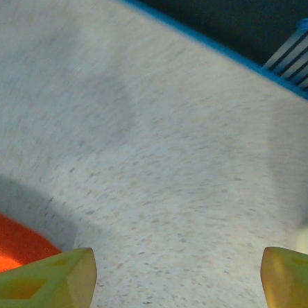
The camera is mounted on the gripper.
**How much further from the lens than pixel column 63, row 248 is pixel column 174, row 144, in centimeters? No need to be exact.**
Roughly 7 cm farther from the camera.

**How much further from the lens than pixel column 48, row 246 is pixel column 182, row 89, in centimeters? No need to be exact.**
Roughly 14 cm farther from the camera.

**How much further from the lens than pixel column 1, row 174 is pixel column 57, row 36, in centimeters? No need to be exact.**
Roughly 7 cm farther from the camera.

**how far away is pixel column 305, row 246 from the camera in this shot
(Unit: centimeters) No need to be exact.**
Depth: 31 cm.

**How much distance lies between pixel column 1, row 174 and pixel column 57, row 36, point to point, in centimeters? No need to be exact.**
Close to 18 cm.

